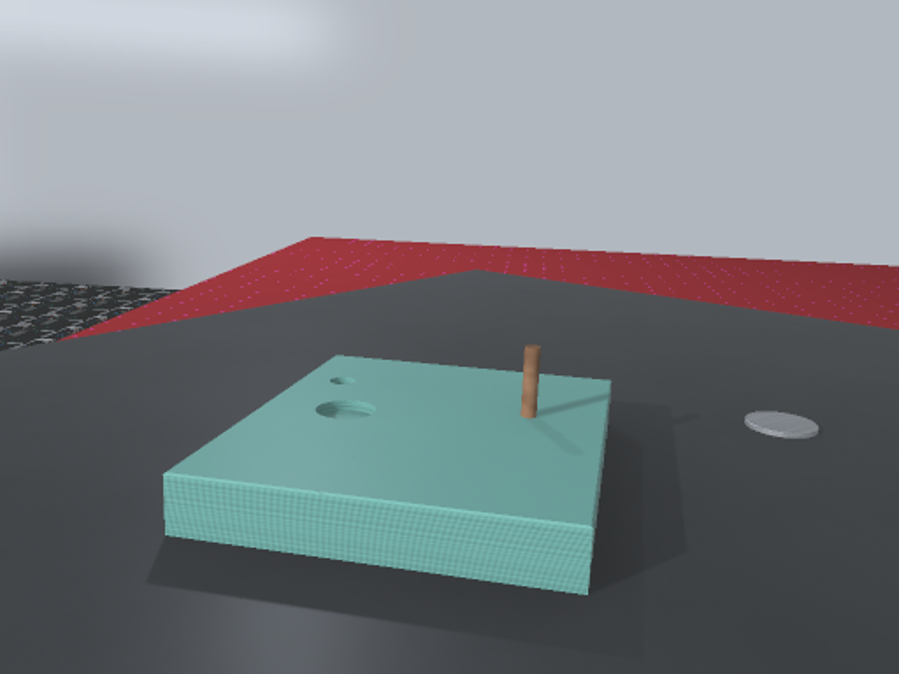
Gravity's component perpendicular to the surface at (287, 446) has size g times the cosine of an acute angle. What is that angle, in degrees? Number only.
0
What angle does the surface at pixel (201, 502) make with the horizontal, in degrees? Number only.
90
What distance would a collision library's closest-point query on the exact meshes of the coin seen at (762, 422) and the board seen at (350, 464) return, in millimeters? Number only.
52
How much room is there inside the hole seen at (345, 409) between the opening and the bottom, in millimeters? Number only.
3
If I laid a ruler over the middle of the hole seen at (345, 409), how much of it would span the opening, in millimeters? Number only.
19
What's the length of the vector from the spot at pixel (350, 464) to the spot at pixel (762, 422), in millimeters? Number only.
169
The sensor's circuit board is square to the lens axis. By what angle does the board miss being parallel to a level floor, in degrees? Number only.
77
